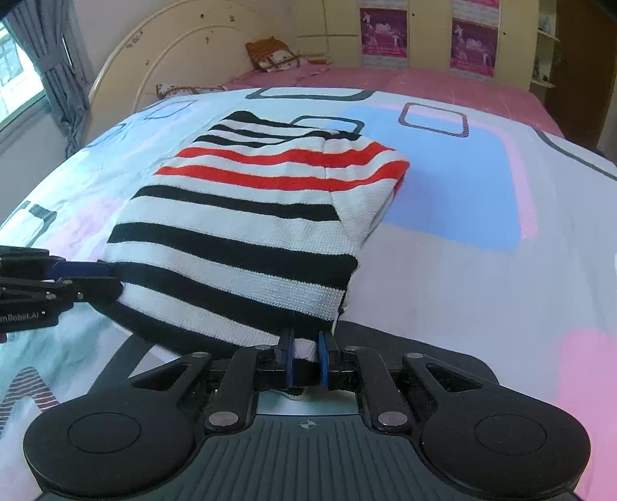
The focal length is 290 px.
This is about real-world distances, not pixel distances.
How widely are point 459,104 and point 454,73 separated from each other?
1228mm

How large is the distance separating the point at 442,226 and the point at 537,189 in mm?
163

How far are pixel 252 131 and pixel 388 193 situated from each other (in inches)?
6.97

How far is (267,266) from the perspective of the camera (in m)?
0.17

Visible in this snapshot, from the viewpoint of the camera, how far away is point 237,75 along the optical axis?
1419 millimetres

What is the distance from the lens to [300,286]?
16.1cm

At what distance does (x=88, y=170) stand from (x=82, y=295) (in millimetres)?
372

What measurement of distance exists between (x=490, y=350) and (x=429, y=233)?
102 mm

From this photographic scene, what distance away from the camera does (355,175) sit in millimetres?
219

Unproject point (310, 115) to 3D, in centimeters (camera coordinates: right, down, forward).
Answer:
(0.1, -22.5, 38.7)

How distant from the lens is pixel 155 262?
0.601 ft

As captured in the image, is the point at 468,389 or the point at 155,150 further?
the point at 155,150

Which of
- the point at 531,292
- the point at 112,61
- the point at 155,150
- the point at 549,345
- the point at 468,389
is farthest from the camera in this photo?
the point at 112,61

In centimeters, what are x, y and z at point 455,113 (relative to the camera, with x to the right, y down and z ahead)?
(23.8, -25.0, 37.7)

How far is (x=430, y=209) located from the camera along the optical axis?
0.753ft

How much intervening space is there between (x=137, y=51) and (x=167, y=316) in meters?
1.29

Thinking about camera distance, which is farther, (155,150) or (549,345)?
(155,150)

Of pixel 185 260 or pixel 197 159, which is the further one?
pixel 197 159

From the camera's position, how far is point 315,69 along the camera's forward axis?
159.8 cm

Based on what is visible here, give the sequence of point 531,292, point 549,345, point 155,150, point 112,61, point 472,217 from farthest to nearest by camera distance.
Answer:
point 112,61 → point 155,150 → point 472,217 → point 531,292 → point 549,345

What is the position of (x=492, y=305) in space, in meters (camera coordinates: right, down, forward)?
(0.122, 0.026, 0.164)

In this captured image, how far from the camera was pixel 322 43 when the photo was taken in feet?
6.21

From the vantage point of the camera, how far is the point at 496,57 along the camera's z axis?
1.44 m
